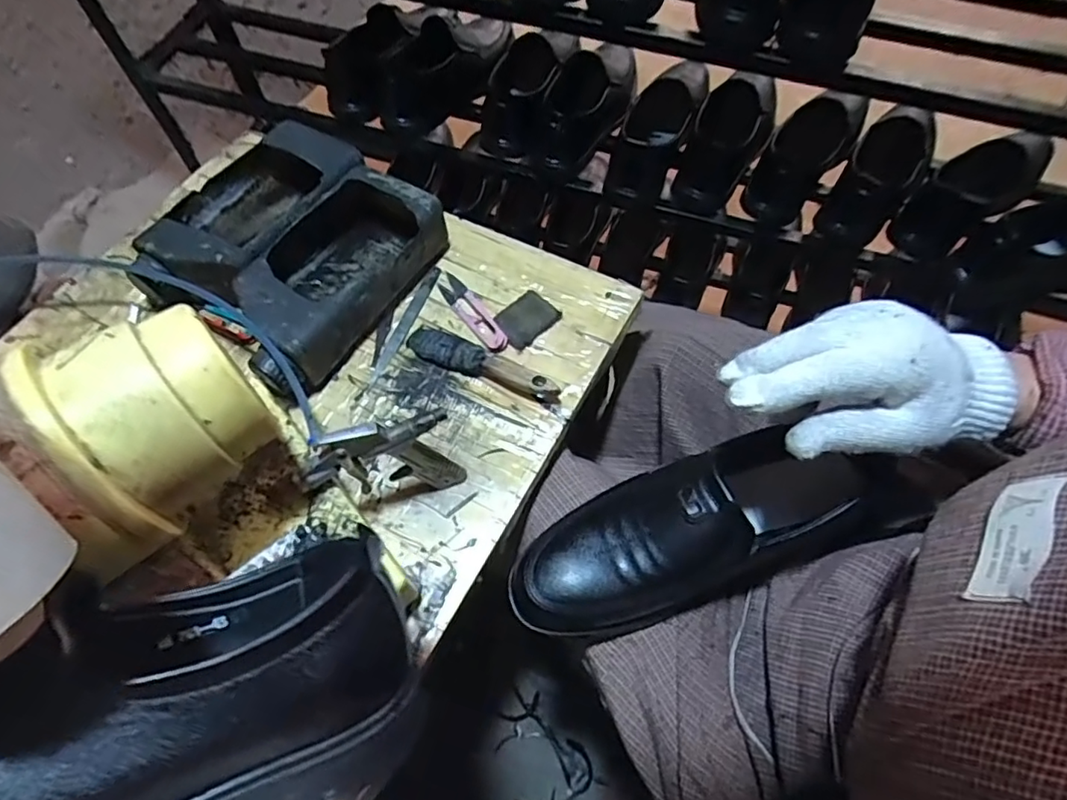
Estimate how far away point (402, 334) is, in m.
0.55
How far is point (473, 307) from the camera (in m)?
0.55
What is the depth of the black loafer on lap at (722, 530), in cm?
41.6
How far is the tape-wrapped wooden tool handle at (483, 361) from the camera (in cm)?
51.6
